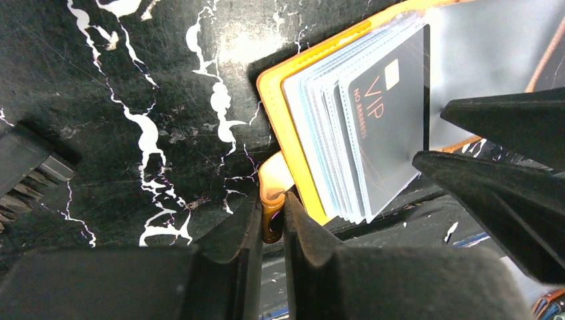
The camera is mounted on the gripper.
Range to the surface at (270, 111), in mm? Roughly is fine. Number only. 124
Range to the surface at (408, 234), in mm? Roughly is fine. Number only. 254
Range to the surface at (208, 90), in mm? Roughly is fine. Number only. 120
